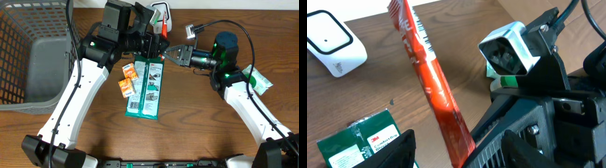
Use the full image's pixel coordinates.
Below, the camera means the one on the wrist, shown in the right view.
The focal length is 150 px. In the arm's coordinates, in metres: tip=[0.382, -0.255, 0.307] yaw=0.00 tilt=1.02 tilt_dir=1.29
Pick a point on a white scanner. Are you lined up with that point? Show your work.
White scanner: at (335, 44)
Going straight down, the gripper lands at: (455, 138)
Error right in the picture ~ -0.180 m
Error up in the picture ~ 0.212 m
Picture right, in the arm's axes = (cos(yaw), sin(yaw)) = (cos(0.00), sin(0.00)) = (1.000, 0.000)
Picture up, in the arm's axes = (-sin(yaw), cos(yaw)) = (0.000, 1.000)
Move = error right * picture right + error up * picture up = -0.180 * (1.000, 0.000) + 0.212 * (0.000, 1.000) = (-0.180, 0.212) m
Goal = tip + move = (0.382, -0.255) + (-0.180, 0.212) = (0.202, -0.043) m
Length of the move = sqrt((-0.180)**2 + 0.212**2) = 0.278 m
Lined up (within 0.02 m)? 0.278 >= 0.02, so no
